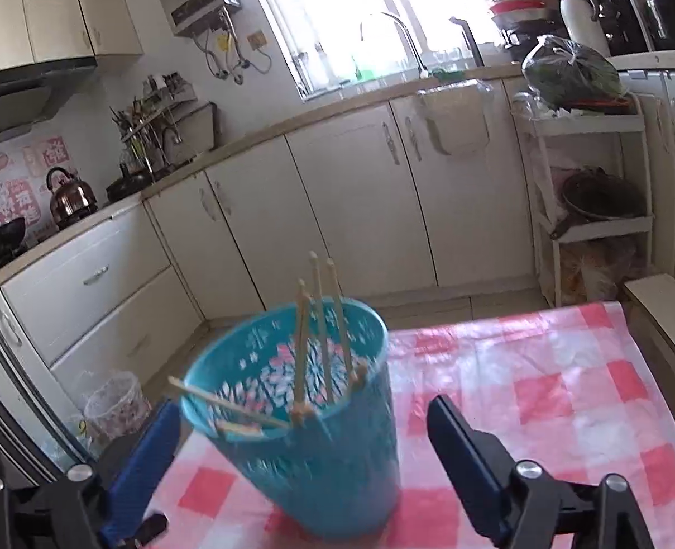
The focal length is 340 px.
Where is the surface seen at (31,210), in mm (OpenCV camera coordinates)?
(-1516, -381, 1194)

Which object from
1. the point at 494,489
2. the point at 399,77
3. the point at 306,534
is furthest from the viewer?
the point at 399,77

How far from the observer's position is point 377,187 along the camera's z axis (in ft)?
3.636

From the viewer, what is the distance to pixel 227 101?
159.6 cm

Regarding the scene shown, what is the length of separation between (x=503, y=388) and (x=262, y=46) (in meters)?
1.771

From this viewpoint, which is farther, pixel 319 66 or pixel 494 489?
pixel 319 66

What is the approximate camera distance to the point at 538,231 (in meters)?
0.958

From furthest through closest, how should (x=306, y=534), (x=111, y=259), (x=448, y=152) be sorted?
(x=111, y=259) → (x=448, y=152) → (x=306, y=534)

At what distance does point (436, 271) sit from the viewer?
119.5cm

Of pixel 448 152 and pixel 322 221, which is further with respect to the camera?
pixel 322 221

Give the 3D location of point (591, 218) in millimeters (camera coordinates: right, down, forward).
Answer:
(682, -167, 726)

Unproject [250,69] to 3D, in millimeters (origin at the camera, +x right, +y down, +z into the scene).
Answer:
(-410, -1065, 1494)

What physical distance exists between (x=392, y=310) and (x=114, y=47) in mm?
2021

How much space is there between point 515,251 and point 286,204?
2.714ft

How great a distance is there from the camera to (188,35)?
1.369 metres

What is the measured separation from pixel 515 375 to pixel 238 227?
119.2 centimetres

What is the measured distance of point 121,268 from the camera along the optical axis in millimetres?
1204

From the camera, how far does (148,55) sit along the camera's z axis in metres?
1.506

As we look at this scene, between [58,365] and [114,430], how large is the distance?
33.6 cm

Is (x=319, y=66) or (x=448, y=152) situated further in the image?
(x=319, y=66)

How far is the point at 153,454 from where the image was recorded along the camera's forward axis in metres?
0.079

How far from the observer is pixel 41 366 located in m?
0.786

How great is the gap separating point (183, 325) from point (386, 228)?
101.6 cm
